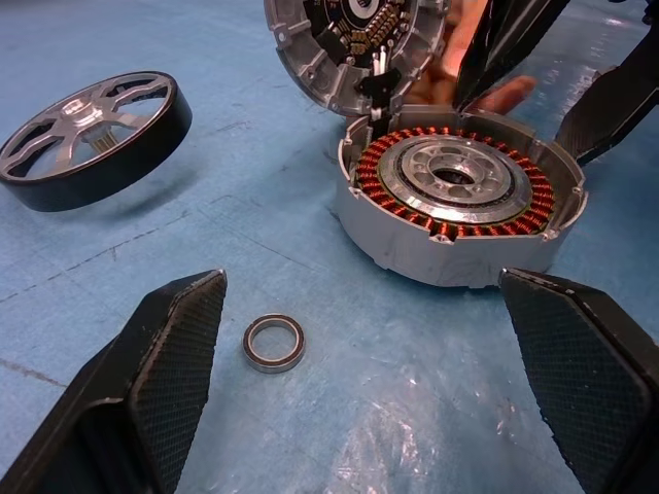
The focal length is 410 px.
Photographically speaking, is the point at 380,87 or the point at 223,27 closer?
the point at 380,87

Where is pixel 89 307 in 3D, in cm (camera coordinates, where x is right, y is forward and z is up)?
(-8.3, 13.8, -1.9)

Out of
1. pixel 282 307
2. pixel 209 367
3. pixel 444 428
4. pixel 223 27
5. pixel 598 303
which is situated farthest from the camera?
pixel 223 27

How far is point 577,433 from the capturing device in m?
0.07

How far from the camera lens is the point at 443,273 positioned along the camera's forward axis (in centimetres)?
13.9

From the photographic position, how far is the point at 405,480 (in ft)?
0.35

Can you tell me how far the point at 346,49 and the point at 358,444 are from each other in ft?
0.49

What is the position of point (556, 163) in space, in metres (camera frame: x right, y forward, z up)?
(0.090, 0.161, 0.036)

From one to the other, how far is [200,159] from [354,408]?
14.6 cm

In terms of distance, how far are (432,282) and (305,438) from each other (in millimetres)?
67

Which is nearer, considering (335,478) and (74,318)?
(335,478)

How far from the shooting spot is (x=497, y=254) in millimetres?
131

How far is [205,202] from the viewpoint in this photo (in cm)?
18.2

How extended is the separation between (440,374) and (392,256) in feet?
0.14

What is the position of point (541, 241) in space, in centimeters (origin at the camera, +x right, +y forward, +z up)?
(6.6, 12.7, 0.4)

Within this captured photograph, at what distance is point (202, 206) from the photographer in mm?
179

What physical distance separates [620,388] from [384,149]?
0.408 feet

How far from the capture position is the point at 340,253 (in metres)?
0.16

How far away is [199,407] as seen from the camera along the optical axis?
0.09m

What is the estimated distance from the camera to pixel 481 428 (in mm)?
118

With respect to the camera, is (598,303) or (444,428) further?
(444,428)

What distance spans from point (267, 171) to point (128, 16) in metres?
0.30

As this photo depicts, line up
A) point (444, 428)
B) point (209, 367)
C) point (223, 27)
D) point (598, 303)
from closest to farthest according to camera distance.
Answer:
1. point (598, 303)
2. point (209, 367)
3. point (444, 428)
4. point (223, 27)
